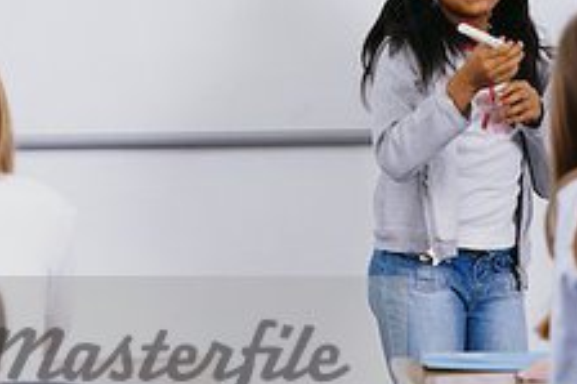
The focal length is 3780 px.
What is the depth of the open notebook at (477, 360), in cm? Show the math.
Opposite edges: (421, 362), (547, 360)
Physical span ≈ 17.0 cm
Span in pixels = √((547 − 421)² + (362 − 360)²) = 126 px
Distance from the camera = focal length × physical span ÷ span in pixels = 3780 × 17.0 ÷ 126 = 510.0 cm
